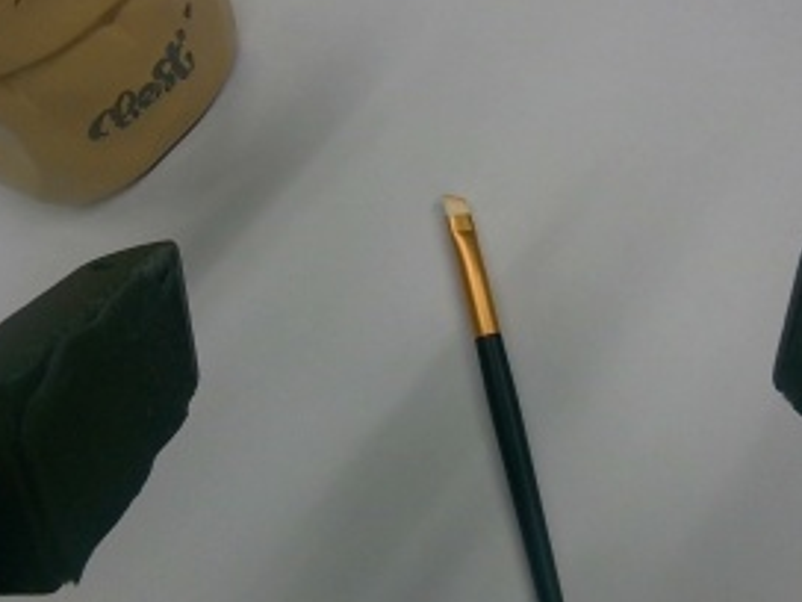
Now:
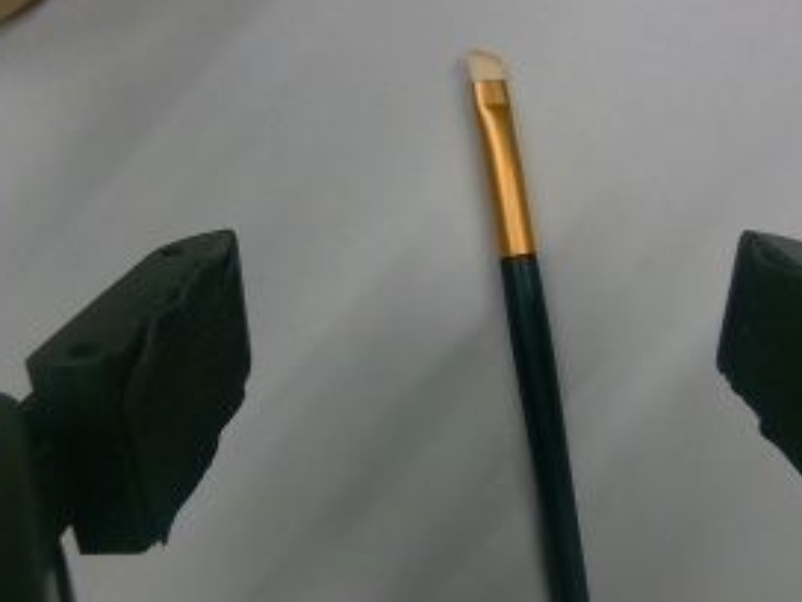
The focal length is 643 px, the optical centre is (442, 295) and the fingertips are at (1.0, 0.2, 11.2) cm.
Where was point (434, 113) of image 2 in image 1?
[423, 239]
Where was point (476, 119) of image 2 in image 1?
[451, 241]
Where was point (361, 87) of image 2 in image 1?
[368, 224]
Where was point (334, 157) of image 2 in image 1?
[350, 274]
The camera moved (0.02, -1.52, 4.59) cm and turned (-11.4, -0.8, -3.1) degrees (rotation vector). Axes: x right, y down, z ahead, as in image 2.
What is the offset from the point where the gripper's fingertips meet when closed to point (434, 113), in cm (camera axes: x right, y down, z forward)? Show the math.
Same point in image 1: (423, 239)
Lens distortion: small
With the camera's turn undone = (423, 239) rotated by (11.4, 0.8, 3.1) degrees = (438, 105)
Disparity in y = 105 − 113 = -8 px, too small to triangulate
Depth by eye ≈ 13.2 cm
Right of the camera = (x − centre x) × depth / focal length = (434 − 442) × 13.2 / 643 = -0.2 cm
Down from the camera = (y − centre y) × depth / focal length = (113 − 295) × 13.2 / 643 = -3.7 cm
Offset = (right, down, depth) − fingertips = (-0.2, -3.7, 13.2) − (1.0, 0.2, 11.2) = (-1.2, -3.9, 2.0) cm
Would the fingertips close on that exact spot? no
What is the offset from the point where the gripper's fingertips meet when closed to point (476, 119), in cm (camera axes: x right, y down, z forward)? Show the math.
Same point in image 1: (451, 241)
Lens distortion: small
With the camera's turn undone = (451, 241) rotated by (11.4, 0.8, 3.1) degrees = (467, 109)
Disparity in y = 109 − 119 = -10 px
Pixels from centre = 109 − 295 = -186 px
Depth = (focal length × move down − pixels from centre × move ahead) / disparity = (643 × (-1.52) − (-186) × 4.59) / (-10) = (-977.36 − (-853.74)) / (-10) = -123.62 / (-10) = 12.4 cm
Right of the camera = (x − centre x) × depth / focal length = (476 − 442) × 12.4 / 643 = 0.7 cm
Down from the camera = (y − centre y) × depth / focal length = (119 − 295) × 12.4 / 643 = -3.4 cm
Offset = (right, down, depth) − fingertips = (0.7, -3.4, 12.4) − (1.0, 0.2, 11.2) = (-0.3, -3.6, 1.2) cm
Would the fingertips close on that exact spot? no
